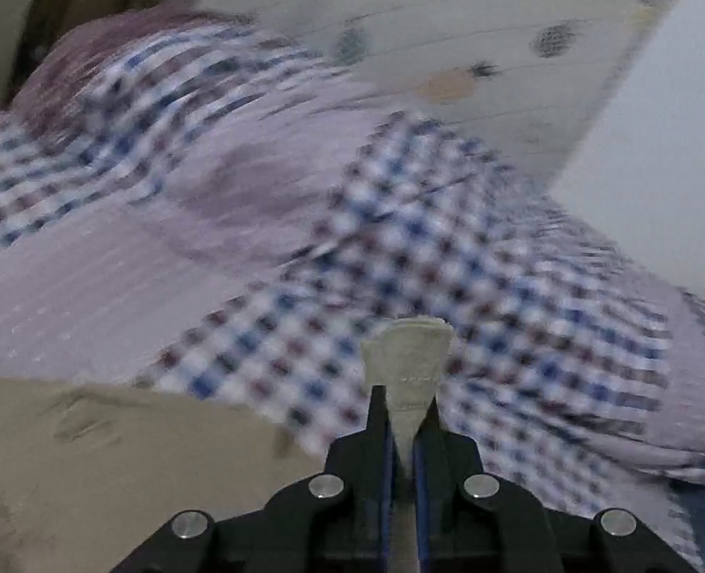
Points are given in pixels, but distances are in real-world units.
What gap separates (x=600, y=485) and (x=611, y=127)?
2.655 ft

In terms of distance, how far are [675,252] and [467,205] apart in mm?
684

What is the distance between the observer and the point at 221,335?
54.8cm

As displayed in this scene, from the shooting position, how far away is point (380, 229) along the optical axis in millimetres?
622

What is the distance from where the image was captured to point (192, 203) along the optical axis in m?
0.631

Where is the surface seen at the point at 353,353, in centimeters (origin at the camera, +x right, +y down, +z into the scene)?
(0.0, 9.6, 63.2)

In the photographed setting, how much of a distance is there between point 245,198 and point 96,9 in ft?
2.681

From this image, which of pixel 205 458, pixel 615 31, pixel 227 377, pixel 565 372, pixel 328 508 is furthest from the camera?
pixel 615 31

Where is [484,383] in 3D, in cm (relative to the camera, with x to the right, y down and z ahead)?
(21.4, 16.0, 69.0)

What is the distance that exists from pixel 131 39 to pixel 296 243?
1.865 feet

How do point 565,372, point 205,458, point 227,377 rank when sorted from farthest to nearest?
1. point 565,372
2. point 227,377
3. point 205,458

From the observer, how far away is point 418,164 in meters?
0.712

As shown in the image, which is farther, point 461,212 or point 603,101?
point 603,101

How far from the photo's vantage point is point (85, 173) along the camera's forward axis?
61.9 centimetres

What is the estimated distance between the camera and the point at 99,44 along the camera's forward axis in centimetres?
66.6

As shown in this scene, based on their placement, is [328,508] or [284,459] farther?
[284,459]

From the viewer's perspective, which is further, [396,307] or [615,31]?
[615,31]

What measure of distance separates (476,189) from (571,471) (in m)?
0.540

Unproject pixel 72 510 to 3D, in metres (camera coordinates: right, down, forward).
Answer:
(-0.247, 0.190, 0.288)

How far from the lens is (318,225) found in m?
0.626

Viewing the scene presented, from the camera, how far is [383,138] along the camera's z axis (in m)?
0.714

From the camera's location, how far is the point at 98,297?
0.483 m

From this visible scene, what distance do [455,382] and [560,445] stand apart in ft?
0.741
